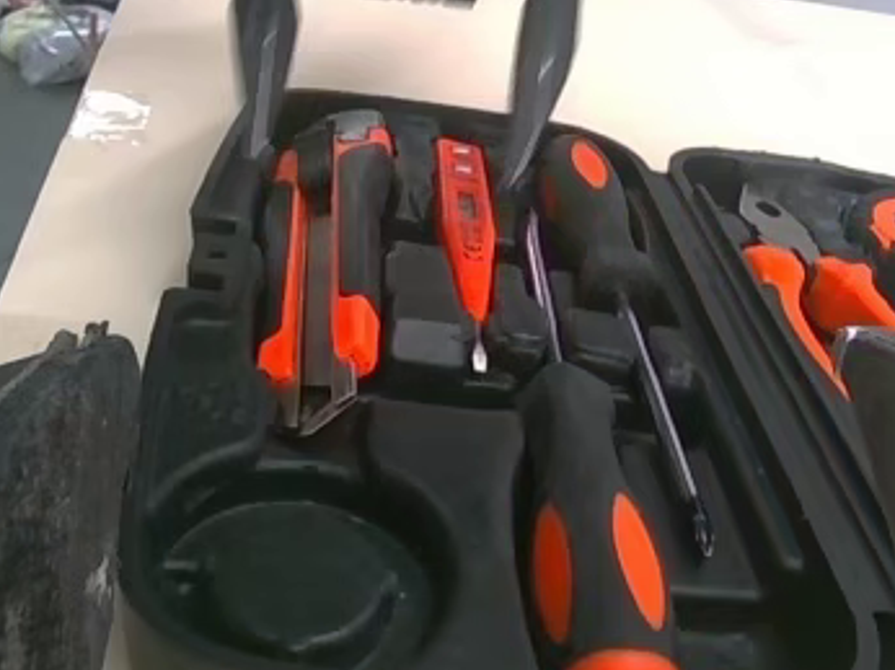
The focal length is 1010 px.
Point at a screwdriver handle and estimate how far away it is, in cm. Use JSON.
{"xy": [603, 606], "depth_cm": 19.4}
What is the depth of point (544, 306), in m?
0.29
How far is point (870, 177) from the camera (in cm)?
39.6
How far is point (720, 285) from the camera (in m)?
0.31
